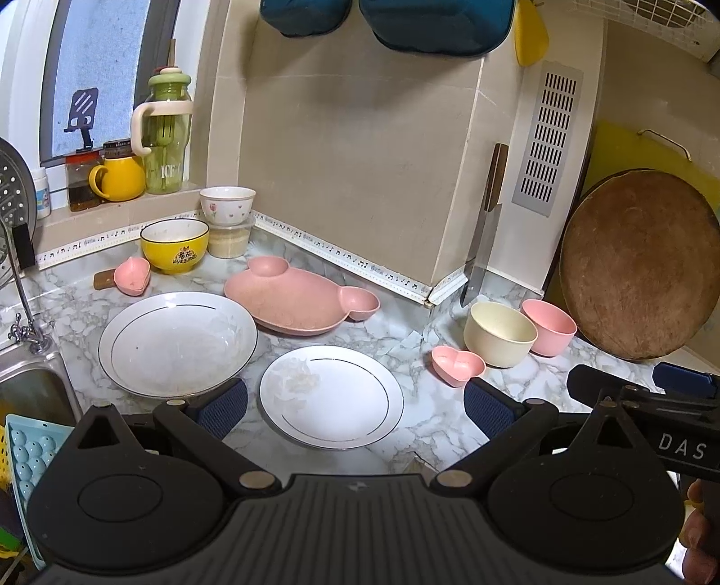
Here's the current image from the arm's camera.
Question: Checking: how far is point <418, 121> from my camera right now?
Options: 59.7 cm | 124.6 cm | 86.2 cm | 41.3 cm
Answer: 41.3 cm

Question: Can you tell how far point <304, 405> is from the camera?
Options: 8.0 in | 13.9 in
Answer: 13.9 in

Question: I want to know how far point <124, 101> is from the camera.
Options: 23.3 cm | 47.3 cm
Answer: 47.3 cm

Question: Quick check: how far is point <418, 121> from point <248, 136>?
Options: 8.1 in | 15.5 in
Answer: 15.5 in

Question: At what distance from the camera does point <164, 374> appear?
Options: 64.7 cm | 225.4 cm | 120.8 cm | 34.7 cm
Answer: 34.7 cm

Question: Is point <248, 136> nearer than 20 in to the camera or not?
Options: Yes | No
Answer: No

